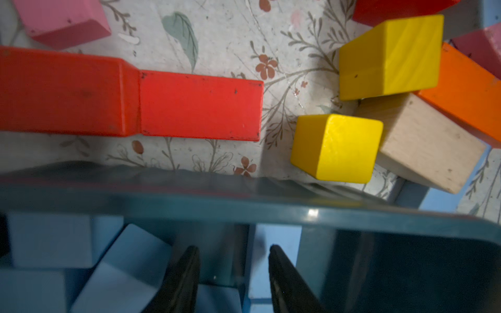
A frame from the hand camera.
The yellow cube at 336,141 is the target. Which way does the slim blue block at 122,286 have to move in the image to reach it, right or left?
Right

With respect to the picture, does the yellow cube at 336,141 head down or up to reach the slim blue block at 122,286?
Down

